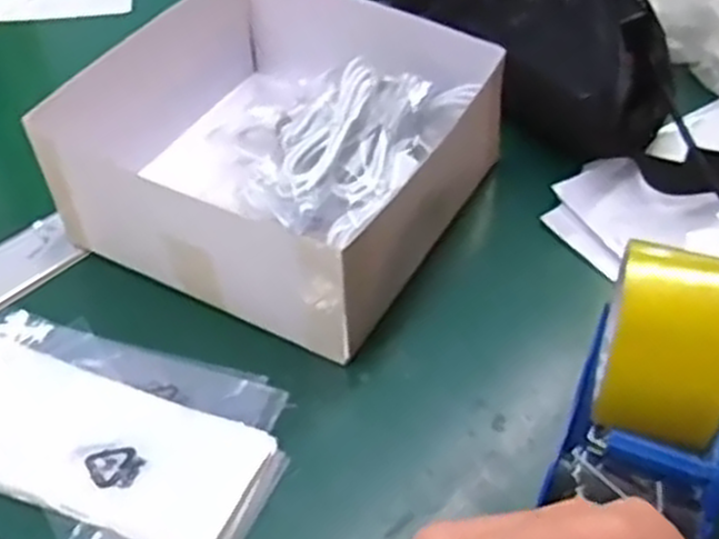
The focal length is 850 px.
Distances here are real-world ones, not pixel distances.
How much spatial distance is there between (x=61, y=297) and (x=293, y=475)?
0.179 meters

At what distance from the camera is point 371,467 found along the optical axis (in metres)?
0.438

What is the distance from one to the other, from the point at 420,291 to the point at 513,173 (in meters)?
0.117

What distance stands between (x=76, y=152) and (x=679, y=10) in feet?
1.504

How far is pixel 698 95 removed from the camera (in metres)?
0.619

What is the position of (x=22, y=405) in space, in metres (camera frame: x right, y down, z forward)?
(-0.169, 0.068, 0.452)

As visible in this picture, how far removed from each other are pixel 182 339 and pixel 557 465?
0.226 metres

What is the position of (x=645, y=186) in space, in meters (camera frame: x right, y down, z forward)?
(0.190, -0.055, 0.543)

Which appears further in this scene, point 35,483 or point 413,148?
point 413,148

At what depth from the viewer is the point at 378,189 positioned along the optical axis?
506mm

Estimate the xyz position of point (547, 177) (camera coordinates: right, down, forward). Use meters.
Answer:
(0.128, -0.063, 0.564)

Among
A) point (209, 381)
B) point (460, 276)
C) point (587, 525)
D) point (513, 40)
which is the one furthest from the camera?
point (513, 40)

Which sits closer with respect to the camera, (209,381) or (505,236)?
(209,381)

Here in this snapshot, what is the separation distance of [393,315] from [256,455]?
11.9 cm

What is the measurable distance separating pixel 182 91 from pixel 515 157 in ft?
0.754

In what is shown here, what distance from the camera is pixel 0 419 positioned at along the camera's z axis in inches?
17.58

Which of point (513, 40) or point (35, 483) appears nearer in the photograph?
point (35, 483)

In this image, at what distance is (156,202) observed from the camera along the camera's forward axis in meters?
0.456

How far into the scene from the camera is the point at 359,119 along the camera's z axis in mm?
508

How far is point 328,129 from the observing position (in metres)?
0.512

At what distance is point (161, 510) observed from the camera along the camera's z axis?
0.414 metres

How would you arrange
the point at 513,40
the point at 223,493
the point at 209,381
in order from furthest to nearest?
the point at 513,40
the point at 209,381
the point at 223,493

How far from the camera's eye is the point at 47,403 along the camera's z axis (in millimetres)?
452
